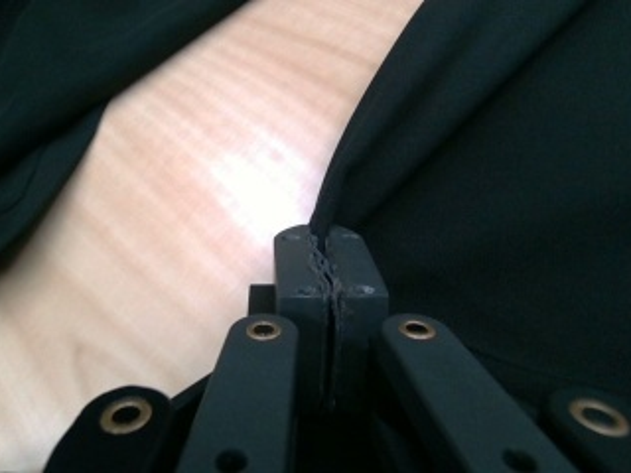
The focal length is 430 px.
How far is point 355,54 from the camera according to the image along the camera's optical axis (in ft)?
0.514

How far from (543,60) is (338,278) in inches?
4.24

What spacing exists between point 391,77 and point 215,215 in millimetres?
68

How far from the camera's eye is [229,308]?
11.4 cm

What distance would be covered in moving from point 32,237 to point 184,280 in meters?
0.062

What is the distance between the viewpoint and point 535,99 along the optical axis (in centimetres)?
13.2

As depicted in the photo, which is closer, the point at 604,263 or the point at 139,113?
the point at 604,263

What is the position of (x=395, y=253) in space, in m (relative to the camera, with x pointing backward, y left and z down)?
(-0.112, -0.020, 0.004)

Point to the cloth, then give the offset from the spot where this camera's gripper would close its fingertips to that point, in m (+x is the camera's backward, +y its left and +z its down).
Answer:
(533, 198), offset (0.001, -0.055, -0.016)

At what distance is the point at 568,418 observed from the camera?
57 millimetres

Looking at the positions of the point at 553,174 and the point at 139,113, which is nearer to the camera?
the point at 553,174

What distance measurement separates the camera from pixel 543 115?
0.420 ft

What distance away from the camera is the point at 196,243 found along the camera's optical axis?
0.435 feet

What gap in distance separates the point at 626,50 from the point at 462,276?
0.091 meters

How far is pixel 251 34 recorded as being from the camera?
16.9 centimetres

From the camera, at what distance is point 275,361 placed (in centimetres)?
6.3

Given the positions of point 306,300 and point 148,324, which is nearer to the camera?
point 306,300

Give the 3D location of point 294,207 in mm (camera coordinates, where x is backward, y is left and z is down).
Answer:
(-119, 6, -8)
